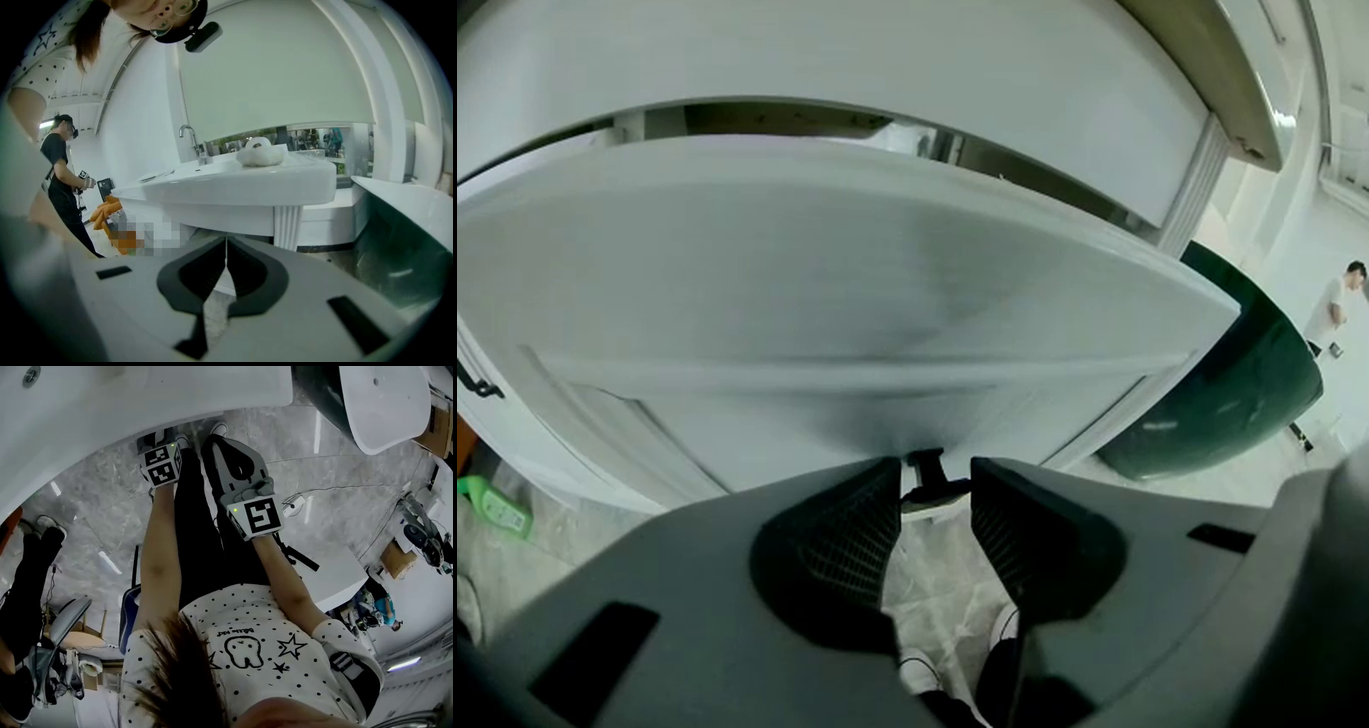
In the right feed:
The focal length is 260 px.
depth order the spot at (941,530) vs the spot at (769,493) - farther ... spot at (941,530)
the spot at (969,570) depth from viewpoint (millimetres) ... 404
the spot at (769,493) distance from the spot at (908,537) (millimetres) ... 458
